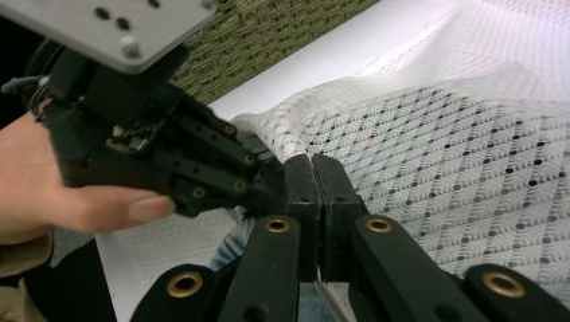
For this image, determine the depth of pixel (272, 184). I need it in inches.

It's 6.4 in away.

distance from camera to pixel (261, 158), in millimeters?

172 mm from the camera.

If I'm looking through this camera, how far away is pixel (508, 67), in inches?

That's 10.4 in.

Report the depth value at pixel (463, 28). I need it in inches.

About 12.3 in.

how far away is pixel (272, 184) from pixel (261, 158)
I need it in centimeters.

Somewhere around 1.8 cm.

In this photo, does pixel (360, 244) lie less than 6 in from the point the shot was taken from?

yes

